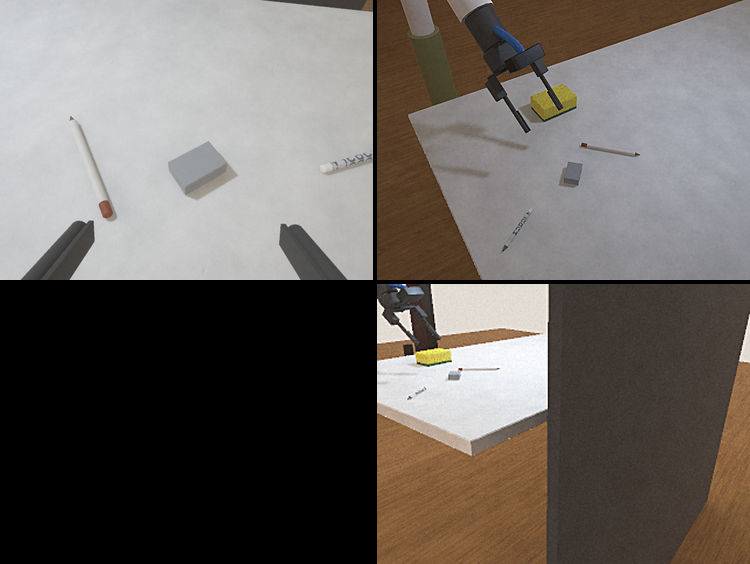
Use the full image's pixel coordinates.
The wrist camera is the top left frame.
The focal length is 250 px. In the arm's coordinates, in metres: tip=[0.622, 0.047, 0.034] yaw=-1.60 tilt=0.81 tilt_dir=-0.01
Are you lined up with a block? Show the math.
Block: at (197, 167)
Where the gripper would land, going straight down: (188, 270)
Offset right in the picture ≈ 0.007 m
Offset up in the picture ≈ 0.073 m
Picture right, in the arm's axes = (cos(yaw), sin(yaw)) = (cos(-1.60), sin(-1.60)) = (-0.029, -1.000)
Picture up, in the arm's axes = (-sin(yaw), cos(yaw)) = (1.000, -0.029)
Move = offset right × picture right + offset up × picture up = 0.007 × (-0.029, -1.000) + 0.073 × (1.000, -0.029) = (0.073, -0.009) m
New position = tip + move = (0.622, 0.047) + (0.073, -0.009) = (0.695, 0.038) m
Distance to move = √(0.073² + (-0.009)²) = 0.074 m
Lined up (within 0.02 m)? 0.074 ≥ 0.02, so no
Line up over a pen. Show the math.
Pen: at (91, 170)
Where the gripper would land, going straight down: (188, 270)
Offset right in the picture ≈ -0.084 m
Offset up in the picture ≈ 0.075 m
Picture right, in the arm's axes = (cos(yaw), sin(yaw)) = (cos(-1.60), sin(-1.60)) = (-0.029, -1.000)
Picture up, in the arm's axes = (-sin(yaw), cos(yaw)) = (1.000, -0.029)
Move = offset right × picture right + offset up × picture up = -0.084 × (-0.029, -1.000) + 0.075 × (1.000, -0.029) = (0.077, 0.082) m
New position = tip + move = (0.622, 0.047) + (0.077, 0.082) = (0.699, 0.129) m
Distance to move = √(0.077² + 0.082²) = 0.112 m
Already lined up (within 0.02 m)? 0.112 ≥ 0.02, so no
